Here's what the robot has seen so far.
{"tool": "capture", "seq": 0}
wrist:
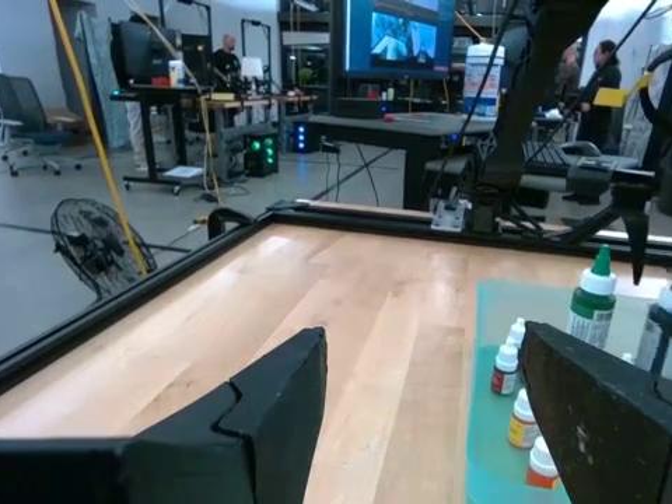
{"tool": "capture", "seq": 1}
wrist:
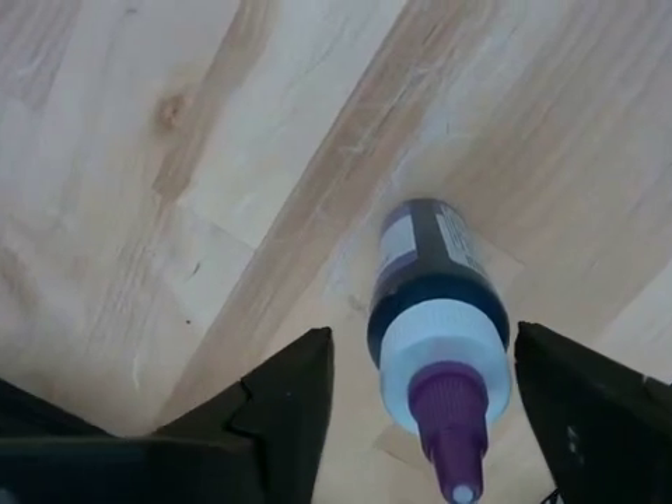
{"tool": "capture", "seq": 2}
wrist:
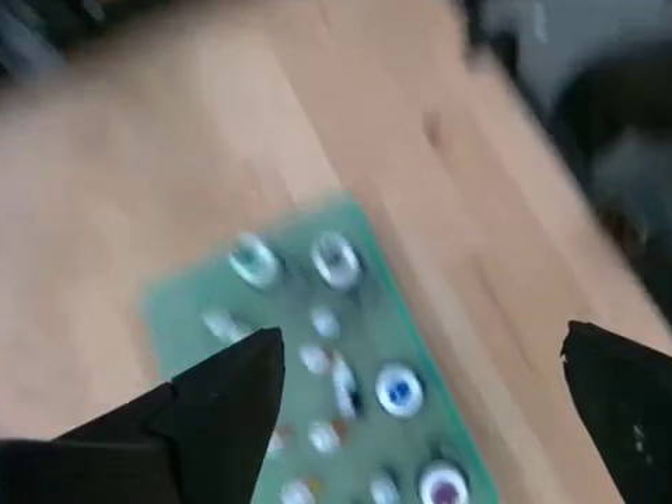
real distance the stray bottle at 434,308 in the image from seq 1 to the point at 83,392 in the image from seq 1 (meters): 0.206
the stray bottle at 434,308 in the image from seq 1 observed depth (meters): 0.106
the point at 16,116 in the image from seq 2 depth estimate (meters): 0.487
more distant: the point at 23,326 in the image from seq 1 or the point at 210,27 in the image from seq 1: point at 23,326 in the image from seq 1
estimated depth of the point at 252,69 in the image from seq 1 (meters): 0.173
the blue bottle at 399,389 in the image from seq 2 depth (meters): 0.365
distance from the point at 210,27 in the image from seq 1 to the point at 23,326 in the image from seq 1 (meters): 0.165
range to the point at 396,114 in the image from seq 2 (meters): 0.417
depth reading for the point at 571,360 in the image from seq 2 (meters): 0.096
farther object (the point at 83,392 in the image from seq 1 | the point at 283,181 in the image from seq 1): point at 83,392 in the image from seq 1
